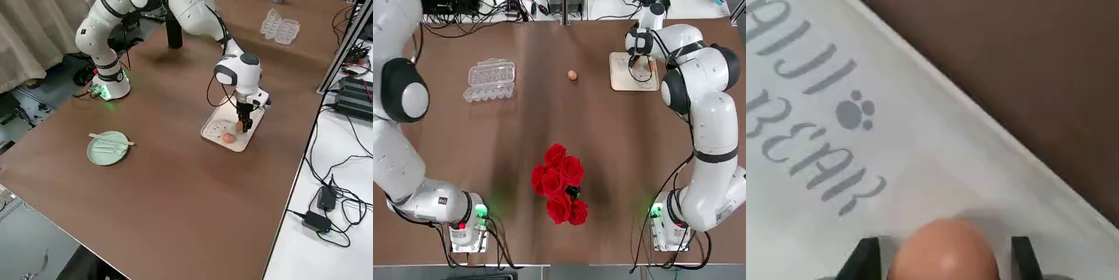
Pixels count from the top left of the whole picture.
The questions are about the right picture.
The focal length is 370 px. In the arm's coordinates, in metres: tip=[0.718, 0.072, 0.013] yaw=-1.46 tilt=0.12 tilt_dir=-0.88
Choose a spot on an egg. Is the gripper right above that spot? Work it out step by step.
Egg: at (942, 276)
Going straight down, the gripper lands at: (948, 250)
Error right in the image: about -0.004 m
Error up in the image: about 0.003 m
Image right, in the arm's axes = (cos(yaw), sin(yaw)) = (cos(-1.46), sin(-1.46)) = (0.111, -0.994)
Image up, in the arm's axes = (-sin(yaw), cos(yaw)) = (0.994, 0.111)
Move = error right * image right + error up * image up = -0.004 * (0.111, -0.994) + 0.003 * (0.994, 0.111) = (0.003, 0.004) m
New position = tip + move = (0.718, 0.072) + (0.003, 0.004) = (0.721, 0.076) m
Length of the move = sqrt(0.003^2 + 0.004^2) = 0.005 m
Lined up (within 0.02 m)? 0.005 < 0.02, so yes
